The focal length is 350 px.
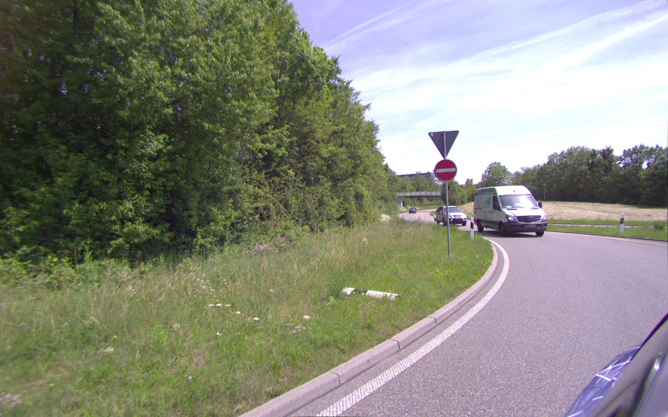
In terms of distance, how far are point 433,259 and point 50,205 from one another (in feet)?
30.4

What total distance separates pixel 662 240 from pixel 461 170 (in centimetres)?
1025

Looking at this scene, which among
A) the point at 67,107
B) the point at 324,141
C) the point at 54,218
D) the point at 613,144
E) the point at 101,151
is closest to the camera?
the point at 54,218

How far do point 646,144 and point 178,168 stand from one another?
260 ft

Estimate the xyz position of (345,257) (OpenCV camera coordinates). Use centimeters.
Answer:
(36, 117, 785)

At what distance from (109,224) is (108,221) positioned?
0.23m

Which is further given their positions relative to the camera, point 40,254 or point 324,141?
point 324,141

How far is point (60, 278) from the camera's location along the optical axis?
22.6 feet

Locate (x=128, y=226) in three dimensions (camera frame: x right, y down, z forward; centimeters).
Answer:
(-466, 49, 802)

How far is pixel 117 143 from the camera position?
847 centimetres

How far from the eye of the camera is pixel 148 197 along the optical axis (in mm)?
9144

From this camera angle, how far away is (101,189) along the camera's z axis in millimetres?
8443

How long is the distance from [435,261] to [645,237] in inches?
458

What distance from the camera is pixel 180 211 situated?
9927 millimetres

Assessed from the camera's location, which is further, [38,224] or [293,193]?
[293,193]

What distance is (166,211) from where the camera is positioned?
1008cm

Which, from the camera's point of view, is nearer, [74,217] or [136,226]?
[74,217]

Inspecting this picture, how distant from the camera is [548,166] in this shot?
7853 centimetres

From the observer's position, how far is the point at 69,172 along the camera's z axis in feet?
26.3

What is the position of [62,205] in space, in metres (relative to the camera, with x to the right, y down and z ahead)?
(-6.14, 0.02, 7.93)

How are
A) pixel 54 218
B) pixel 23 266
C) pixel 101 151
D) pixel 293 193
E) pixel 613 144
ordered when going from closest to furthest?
pixel 23 266 → pixel 54 218 → pixel 101 151 → pixel 293 193 → pixel 613 144

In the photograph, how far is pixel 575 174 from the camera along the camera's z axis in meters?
72.4

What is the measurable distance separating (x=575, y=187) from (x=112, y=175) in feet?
279
